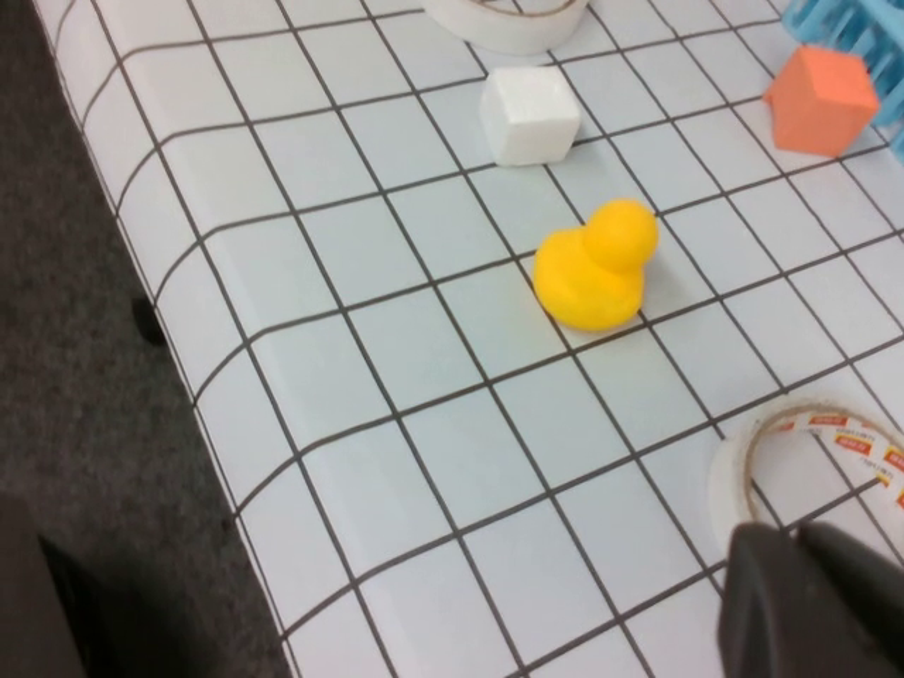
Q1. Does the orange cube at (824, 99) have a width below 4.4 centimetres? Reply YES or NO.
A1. NO

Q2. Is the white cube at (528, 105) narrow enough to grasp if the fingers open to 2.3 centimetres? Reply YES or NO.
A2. NO

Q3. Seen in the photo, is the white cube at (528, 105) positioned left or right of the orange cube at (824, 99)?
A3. left

